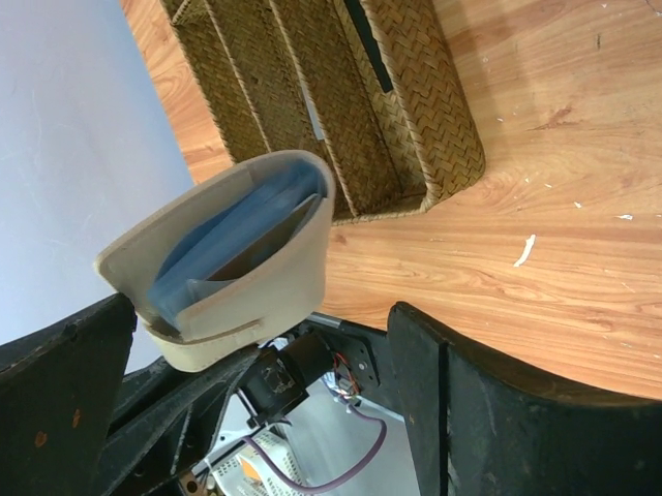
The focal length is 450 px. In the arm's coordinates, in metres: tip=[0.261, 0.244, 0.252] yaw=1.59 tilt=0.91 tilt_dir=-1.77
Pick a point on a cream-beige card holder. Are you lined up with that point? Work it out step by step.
Cream-beige card holder: at (268, 297)
Where the gripper would land, going straight down: (260, 299)
Error right in the picture ≈ 0.003 m
Error up in the picture ≈ 0.004 m
Picture right, in the arm's axes = (cos(yaw), sin(yaw)) = (cos(1.59), sin(1.59)) = (-0.019, 1.000)
Picture up, in the arm's axes = (-sin(yaw), cos(yaw)) = (-1.000, -0.019)
Move = error right × picture right + error up × picture up = 0.003 × (-0.019, 1.000) + 0.004 × (-1.000, -0.019) = (-0.004, 0.003) m
New position = tip + move = (0.261, 0.244) + (-0.004, 0.003) = (0.257, 0.247) m
Length of the move = √((-0.004)² + 0.003²) = 0.005 m
Lined up (within 0.02 m)? 0.005 < 0.02, so yes
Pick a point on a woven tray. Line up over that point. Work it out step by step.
Woven tray: at (338, 64)
Where the gripper would land, going straight down: (260, 299)
Error right in the picture ≈ -0.179 m (as if seen from straight overhead; perspective puts the point's pixel right of the landing spot)
Error up in the picture ≈ -0.012 m (as if seen from straight overhead; perspective puts the point's pixel above the landing spot)
Picture right, in the arm's axes = (cos(yaw), sin(yaw)) = (cos(1.59), sin(1.59)) = (-0.019, 1.000)
Picture up, in the arm's axes = (-sin(yaw), cos(yaw)) = (-1.000, -0.019)
Move = error right × picture right + error up × picture up = -0.179 × (-0.019, 1.000) + (-0.012) × (-1.000, -0.019) = (0.015, -0.179) m
New position = tip + move = (0.261, 0.244) + (0.015, -0.179) = (0.276, 0.065) m
Length of the move = √(0.015² + (-0.179)²) = 0.180 m
Lined up before moving (within 0.02 m)? 0.180 ≥ 0.02, so no
